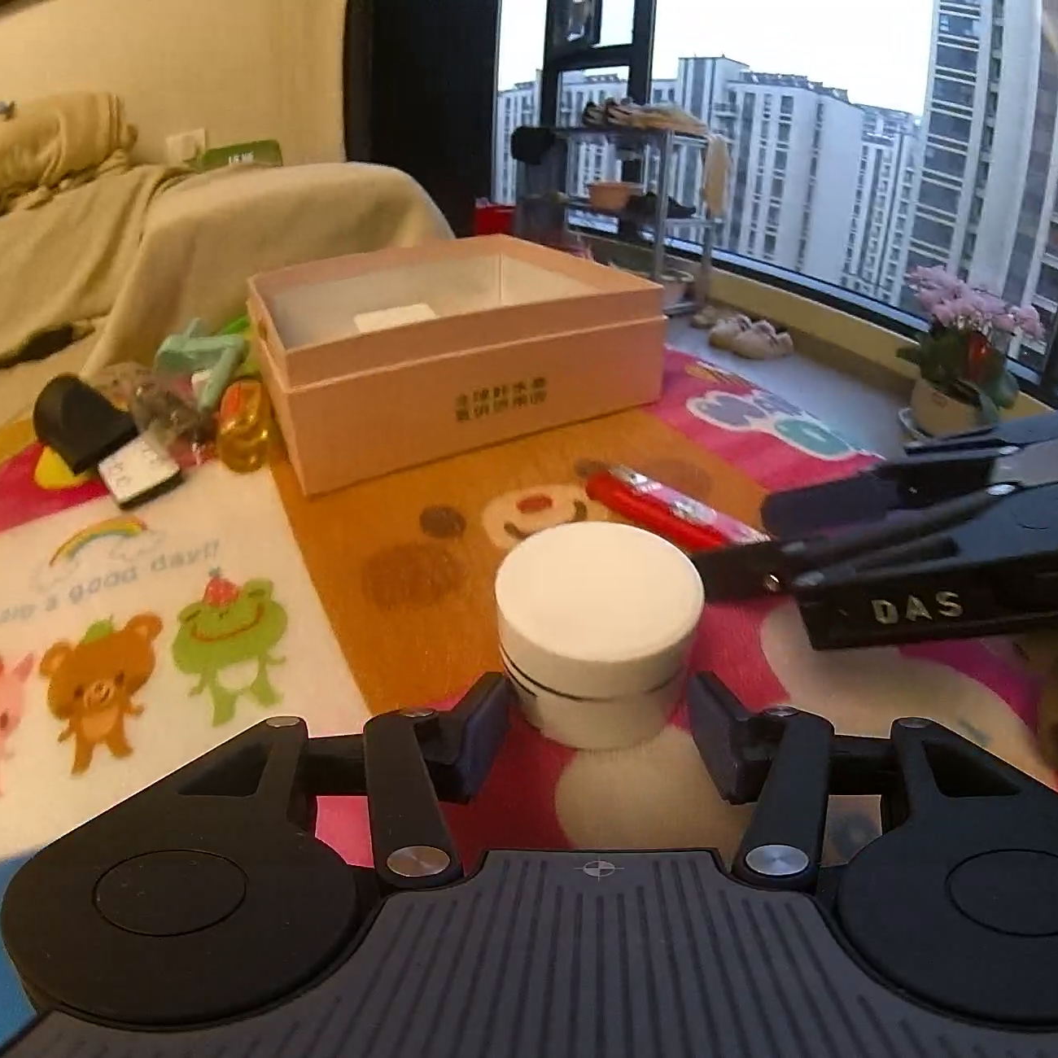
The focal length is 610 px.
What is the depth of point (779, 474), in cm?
28.8
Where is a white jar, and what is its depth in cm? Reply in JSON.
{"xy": [596, 604], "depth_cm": 14.5}
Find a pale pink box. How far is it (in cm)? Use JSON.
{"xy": [538, 339], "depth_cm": 27.7}
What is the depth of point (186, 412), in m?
0.280
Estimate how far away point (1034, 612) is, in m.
0.107
